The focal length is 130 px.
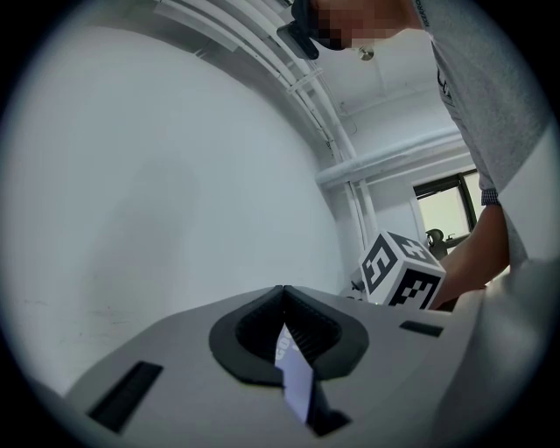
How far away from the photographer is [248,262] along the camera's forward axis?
1.598 feet

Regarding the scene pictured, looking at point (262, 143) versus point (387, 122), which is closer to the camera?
point (262, 143)

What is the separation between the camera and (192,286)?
0.989ft

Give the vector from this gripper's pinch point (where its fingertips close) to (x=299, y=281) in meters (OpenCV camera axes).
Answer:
(0.102, 0.295, 0.611)

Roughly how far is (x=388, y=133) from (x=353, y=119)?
0.507 m

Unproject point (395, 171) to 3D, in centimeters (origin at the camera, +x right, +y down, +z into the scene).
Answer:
(128.1, -55.9, 114.1)

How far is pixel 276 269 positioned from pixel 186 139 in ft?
2.152

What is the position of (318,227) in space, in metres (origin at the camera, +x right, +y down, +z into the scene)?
(0.314, 0.049, 1.081)

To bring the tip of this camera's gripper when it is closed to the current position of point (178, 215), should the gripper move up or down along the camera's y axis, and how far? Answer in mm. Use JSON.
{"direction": "up", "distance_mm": 69}

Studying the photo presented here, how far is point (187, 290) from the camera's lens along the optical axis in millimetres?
288

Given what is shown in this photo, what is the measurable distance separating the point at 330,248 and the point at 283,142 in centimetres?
102.8

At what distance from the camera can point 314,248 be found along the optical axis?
953 millimetres

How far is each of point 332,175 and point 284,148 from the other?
60.6 centimetres

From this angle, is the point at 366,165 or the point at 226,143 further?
the point at 366,165

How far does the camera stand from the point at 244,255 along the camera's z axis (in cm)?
48.2

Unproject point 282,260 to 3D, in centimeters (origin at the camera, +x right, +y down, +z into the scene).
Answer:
(0.8, 19.6, 64.6)

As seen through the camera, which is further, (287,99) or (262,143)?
(287,99)

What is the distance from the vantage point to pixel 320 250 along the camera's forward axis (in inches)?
40.30

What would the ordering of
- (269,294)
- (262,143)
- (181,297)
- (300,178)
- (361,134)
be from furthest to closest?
(361,134) → (300,178) → (262,143) → (181,297) → (269,294)

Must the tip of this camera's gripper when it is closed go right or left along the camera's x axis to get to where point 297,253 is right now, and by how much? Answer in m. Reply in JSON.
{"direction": "right", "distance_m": 0.089}

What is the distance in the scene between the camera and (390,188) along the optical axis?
1.195 meters

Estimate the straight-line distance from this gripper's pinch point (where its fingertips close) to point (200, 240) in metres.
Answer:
0.356

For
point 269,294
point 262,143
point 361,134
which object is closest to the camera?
point 269,294

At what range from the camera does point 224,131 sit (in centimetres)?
52.8

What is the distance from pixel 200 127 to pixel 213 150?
12.3 cm

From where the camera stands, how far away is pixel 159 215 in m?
0.280

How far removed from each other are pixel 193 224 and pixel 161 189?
5.52 inches
